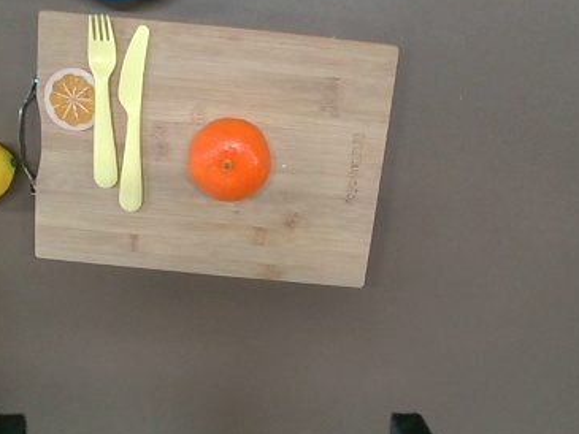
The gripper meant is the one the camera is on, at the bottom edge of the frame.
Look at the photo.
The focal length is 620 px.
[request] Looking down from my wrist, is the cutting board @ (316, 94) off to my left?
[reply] Nope
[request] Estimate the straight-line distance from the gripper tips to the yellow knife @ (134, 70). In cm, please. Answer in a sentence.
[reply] The separation between the fingertips and the yellow knife @ (134, 70) measures 44.8 cm.
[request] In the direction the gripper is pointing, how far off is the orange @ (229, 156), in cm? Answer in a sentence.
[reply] Counting only the direction the gripper points, the orange @ (229, 156) is ahead of the jaw tips by 37.2 cm.
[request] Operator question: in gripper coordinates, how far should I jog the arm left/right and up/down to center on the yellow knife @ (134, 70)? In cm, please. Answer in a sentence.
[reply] The alignment correction needed for the yellow knife @ (134, 70) in the gripper's own frame is 9.6 cm left and 14.1 cm up.
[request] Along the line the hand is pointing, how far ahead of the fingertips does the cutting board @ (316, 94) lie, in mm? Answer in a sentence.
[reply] The remaining forward travel before the fingers are even with the cutting board @ (316, 94) is 422 mm.
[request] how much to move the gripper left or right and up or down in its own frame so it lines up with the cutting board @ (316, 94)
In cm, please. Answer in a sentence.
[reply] The alignment correction needed for the cutting board @ (316, 94) in the gripper frame is 7.2 cm right and 12.0 cm up.
